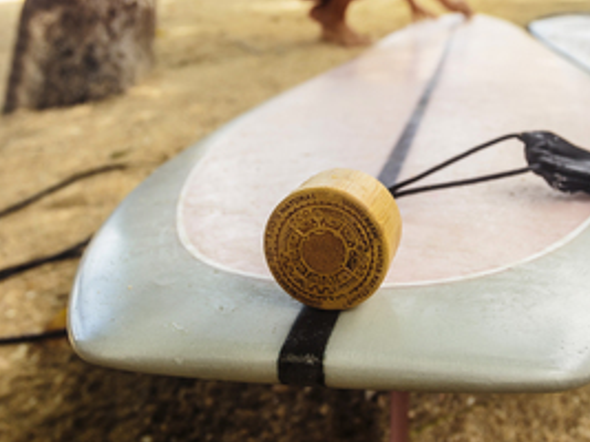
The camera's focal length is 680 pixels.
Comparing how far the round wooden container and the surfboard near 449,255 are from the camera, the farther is the surfboard.
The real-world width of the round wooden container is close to 0.087 m.
